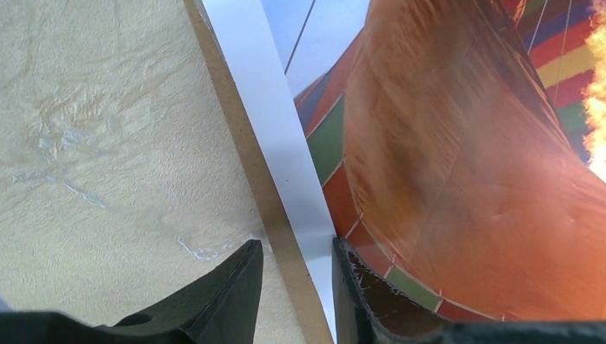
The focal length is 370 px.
How much distance separates the camera from point (36, 214)? Answer in a sentence. -> Point (36, 214) sits 15.6cm from the camera.
Give an estimate of the distance between point (18, 145) and point (36, 214). Answer in a sentence. -> Measured in 3D, the distance from point (18, 145) to point (36, 214) is 3.2cm.
Q: distance between point (124, 121) and point (336, 29)? Answer in a sentence. -> The distance from point (124, 121) to point (336, 29) is 7.9cm.
Distance of point (124, 121) from the lens? Answer in a sentence. -> The estimated depth of point (124, 121) from the camera is 13.3cm.
Could you estimate how far point (18, 145) is from the camera? Answer in a sentence. -> The range from the camera to point (18, 145) is 14.0cm.
More than 7cm between the camera and point (141, 29)? Yes or no? -> yes
